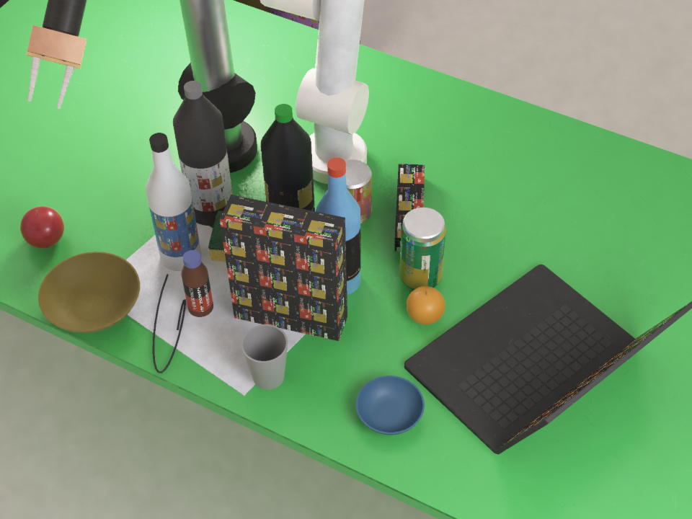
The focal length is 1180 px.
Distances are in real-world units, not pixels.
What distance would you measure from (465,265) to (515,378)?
0.264m

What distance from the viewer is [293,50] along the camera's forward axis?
2540 millimetres

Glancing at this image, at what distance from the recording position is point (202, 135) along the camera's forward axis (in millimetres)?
2042

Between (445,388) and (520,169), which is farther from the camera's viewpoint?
(520,169)

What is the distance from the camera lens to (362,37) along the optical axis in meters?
3.785

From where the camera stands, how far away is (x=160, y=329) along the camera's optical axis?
2071mm

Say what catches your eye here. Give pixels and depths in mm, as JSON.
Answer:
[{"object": "box", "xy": [286, 266], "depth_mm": 1924}]

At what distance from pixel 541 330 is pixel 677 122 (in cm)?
169.7

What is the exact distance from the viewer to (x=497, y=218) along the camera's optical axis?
2.226 meters

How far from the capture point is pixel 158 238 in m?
2.103

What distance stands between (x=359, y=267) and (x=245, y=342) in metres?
0.269

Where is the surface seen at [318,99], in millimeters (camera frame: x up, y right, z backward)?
(293, -51, -2160)

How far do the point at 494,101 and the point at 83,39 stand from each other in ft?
2.958

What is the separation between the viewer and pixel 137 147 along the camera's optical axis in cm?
236.1

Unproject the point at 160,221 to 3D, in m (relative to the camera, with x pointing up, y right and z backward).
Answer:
(0.066, -0.324, -2.053)

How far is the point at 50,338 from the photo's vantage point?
3.044 metres

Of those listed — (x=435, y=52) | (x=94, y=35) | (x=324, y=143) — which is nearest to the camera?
(x=324, y=143)

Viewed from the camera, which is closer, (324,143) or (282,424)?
(282,424)
